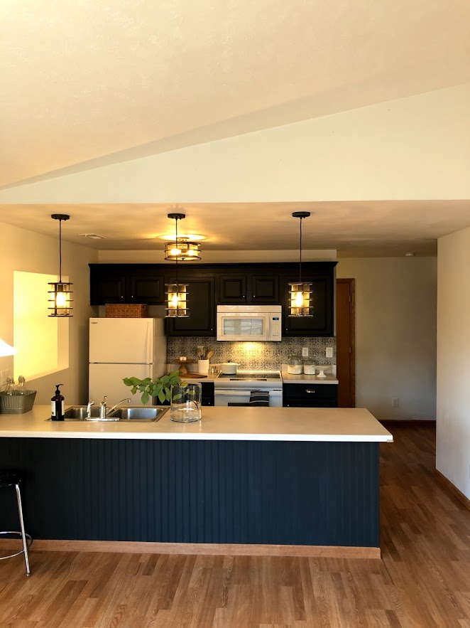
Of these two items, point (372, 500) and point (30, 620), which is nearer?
point (30, 620)

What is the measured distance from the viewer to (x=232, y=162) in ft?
11.1

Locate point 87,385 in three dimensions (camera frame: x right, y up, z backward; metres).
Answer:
(-1.74, -0.84, -6.23)

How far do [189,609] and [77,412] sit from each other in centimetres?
186

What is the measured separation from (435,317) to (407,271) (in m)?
0.80

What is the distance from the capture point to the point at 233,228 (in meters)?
4.52

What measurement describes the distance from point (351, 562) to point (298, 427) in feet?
3.10

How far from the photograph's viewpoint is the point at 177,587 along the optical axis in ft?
10.6

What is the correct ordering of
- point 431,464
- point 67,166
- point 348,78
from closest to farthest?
1. point 348,78
2. point 67,166
3. point 431,464

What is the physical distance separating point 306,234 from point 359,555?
272cm

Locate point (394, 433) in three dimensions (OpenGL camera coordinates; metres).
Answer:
(2.15, -1.61, -7.12)

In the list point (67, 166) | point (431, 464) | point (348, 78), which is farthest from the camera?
point (431, 464)

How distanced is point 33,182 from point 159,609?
2.72 meters

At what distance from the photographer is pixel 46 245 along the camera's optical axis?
5.01 m

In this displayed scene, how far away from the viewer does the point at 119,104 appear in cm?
242

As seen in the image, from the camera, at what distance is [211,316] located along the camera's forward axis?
6.38m

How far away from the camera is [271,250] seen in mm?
6395

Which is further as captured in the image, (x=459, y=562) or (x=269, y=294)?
(x=269, y=294)

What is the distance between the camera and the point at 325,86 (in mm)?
2760

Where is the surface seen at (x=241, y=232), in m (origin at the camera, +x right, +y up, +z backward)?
(0.05, 0.73, -4.74)

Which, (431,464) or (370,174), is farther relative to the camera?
(431,464)

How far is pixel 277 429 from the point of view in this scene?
11.9 feet

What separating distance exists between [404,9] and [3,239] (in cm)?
339
